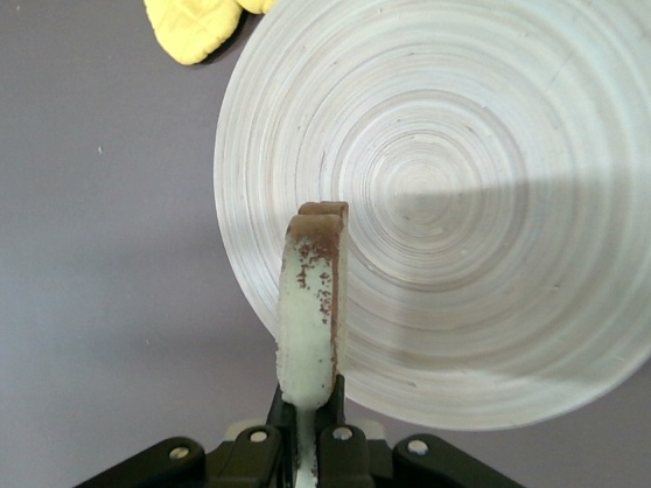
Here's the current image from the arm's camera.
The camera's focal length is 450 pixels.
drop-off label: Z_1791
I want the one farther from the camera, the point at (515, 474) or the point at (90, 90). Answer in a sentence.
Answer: Of the point at (515, 474) and the point at (90, 90), the more remote from the camera is the point at (90, 90).
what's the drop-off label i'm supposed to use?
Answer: the drop-off label is Z_1791.
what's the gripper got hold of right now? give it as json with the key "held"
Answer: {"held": "something that looks like a slice of bread with a brown crust"}
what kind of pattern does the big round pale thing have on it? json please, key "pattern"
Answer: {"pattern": "concentric rings"}
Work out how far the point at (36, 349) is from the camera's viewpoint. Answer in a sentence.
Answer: The estimated depth of the point at (36, 349) from the camera is 597 mm.
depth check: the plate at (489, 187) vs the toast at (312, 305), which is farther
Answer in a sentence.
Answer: When the plate at (489, 187) and the toast at (312, 305) are compared by camera distance, the farther is the plate.
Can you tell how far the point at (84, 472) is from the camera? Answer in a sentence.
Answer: Measured from the camera, the point at (84, 472) is 606 mm away.
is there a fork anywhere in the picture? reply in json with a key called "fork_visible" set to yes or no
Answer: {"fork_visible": "no"}
